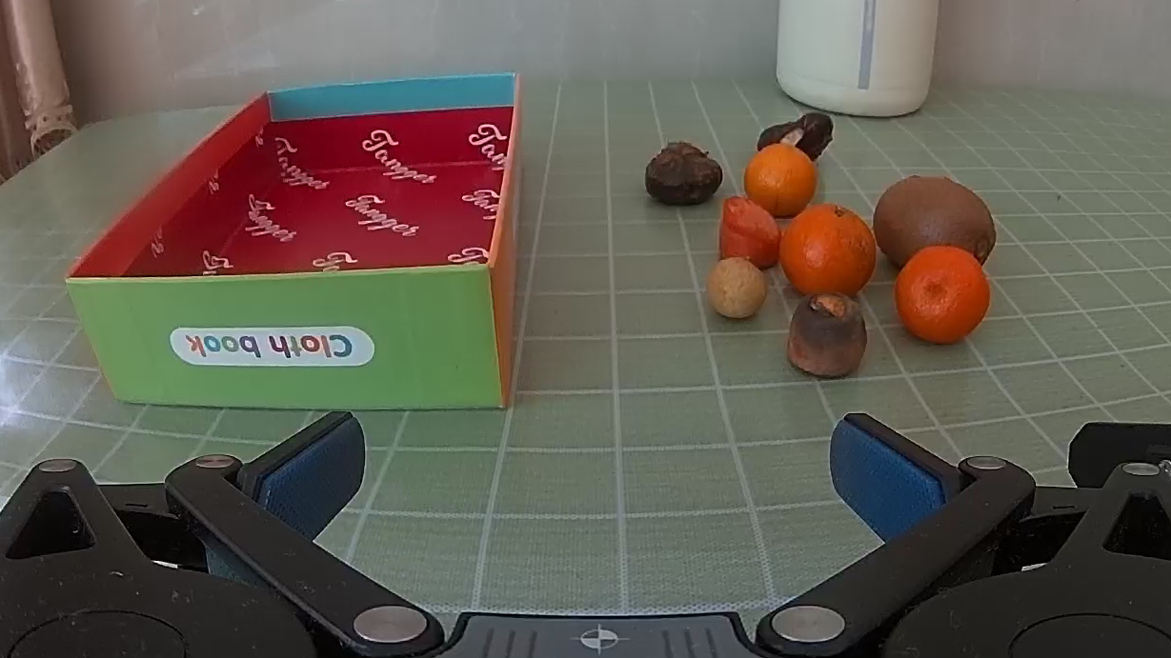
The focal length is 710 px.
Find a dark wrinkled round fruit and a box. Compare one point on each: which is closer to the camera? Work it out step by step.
Dark wrinkled round fruit: at (682, 176), depth ≈ 36.2 cm
Box: at (243, 296), depth ≈ 20.2 cm
Depths: 20.2 < 36.2
Closer: box
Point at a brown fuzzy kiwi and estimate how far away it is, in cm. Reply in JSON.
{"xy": [925, 210], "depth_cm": 28.3}
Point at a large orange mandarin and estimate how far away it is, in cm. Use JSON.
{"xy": [825, 249], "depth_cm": 27.2}
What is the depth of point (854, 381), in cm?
24.0
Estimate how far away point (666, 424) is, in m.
0.224
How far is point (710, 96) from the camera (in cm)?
53.6
